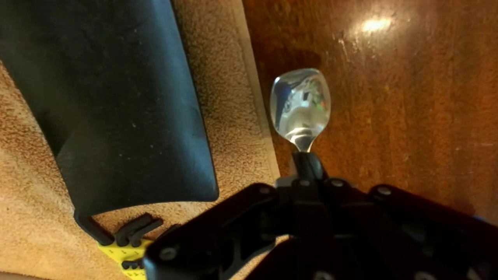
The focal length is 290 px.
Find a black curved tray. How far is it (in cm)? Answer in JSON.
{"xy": [92, 53], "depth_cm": 15.7}
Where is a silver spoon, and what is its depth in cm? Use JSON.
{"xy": [300, 96], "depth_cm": 16.5}
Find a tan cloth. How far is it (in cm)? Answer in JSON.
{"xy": [49, 251], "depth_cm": 26.9}
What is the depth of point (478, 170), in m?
0.23
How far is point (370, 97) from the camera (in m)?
0.19
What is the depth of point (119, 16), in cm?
14.8
